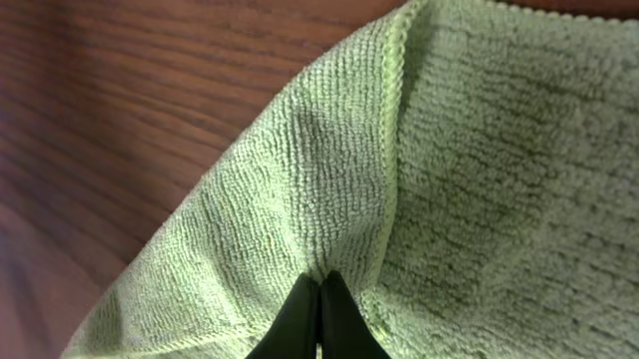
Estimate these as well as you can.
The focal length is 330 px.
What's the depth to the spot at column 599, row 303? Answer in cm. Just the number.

7.7

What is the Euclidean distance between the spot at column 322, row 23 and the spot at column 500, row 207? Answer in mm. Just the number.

72

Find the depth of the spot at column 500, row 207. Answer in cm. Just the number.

8.4

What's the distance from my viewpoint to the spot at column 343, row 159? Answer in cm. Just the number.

9.4

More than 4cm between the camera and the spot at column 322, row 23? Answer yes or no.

Yes

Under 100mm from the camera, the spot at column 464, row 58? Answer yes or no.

Yes

